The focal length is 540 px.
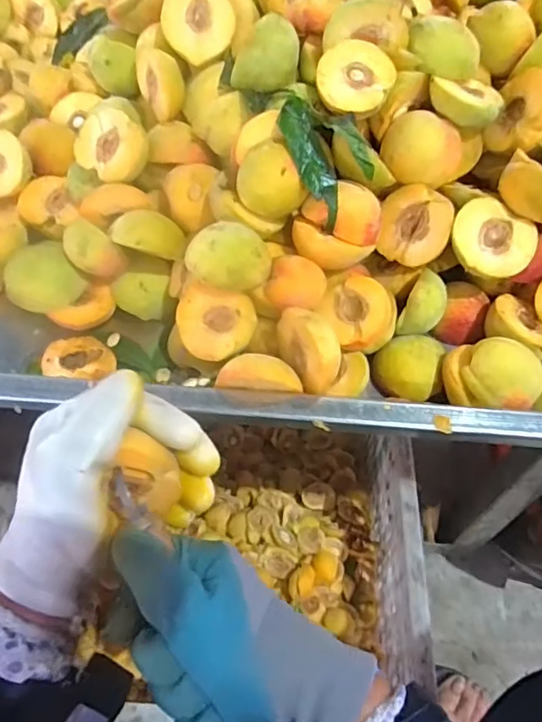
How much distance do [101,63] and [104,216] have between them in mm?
186

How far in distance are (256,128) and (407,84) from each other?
132 millimetres

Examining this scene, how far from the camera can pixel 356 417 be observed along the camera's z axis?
15.37 inches

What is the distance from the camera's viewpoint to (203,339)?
415 millimetres

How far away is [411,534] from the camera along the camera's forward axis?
51.9 cm

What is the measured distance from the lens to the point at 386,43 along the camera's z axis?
432 mm

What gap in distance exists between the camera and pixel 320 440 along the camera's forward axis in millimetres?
830

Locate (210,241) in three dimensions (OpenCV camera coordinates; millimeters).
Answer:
(-45, -89, 398)

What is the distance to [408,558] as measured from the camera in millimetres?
507

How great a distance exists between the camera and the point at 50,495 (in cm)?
27.9

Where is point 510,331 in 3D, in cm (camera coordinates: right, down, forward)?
(19.6, -2.4, 44.1)

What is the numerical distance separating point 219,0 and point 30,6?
502mm

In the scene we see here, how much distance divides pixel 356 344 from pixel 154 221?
7.53 inches

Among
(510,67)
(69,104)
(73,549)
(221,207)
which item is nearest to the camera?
(73,549)

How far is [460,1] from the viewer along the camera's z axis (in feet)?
1.698

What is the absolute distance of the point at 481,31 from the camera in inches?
19.34

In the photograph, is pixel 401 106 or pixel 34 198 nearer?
pixel 401 106

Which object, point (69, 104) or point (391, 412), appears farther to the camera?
point (69, 104)

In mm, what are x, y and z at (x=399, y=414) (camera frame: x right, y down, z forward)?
(93, 39, 388)

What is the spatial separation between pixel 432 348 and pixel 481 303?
66mm

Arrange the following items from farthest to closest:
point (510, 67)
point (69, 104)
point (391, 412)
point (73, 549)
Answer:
point (69, 104) > point (510, 67) > point (391, 412) > point (73, 549)

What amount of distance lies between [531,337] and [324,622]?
373mm

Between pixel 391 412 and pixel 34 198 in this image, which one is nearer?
pixel 391 412
